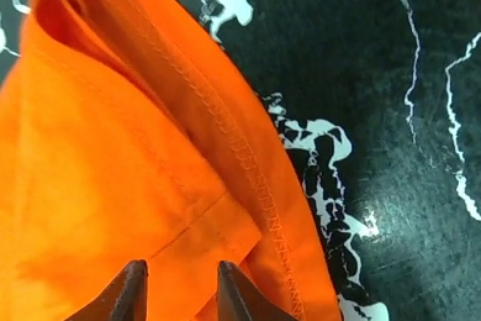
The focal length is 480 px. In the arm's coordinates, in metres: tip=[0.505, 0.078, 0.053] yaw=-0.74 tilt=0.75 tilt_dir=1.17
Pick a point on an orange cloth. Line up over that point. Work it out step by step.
Orange cloth: pixel (126, 146)
Spot straight below the gripper: (189, 263)
Gap right in the image ≈ -0.022 m
Gap up in the image ≈ 0.038 m
Image right, in the arm's axes = (cos(yaw), sin(yaw)) = (cos(-0.74), sin(-0.74)) = (0.738, -0.674)
Image up, in the arm's axes = (-sin(yaw), cos(yaw)) = (0.674, 0.738)
Move = gap right * image right + gap up * image up = -0.022 * (0.738, -0.674) + 0.038 * (0.674, 0.738) = (0.009, 0.043) m
Target = tip + move = (0.505, 0.078) + (0.009, 0.043) = (0.514, 0.121) m
Length of the move = sqrt(0.009^2 + 0.043^2) = 0.044 m
Lined up already (within 0.02 m)? 0.044 >= 0.02, so no
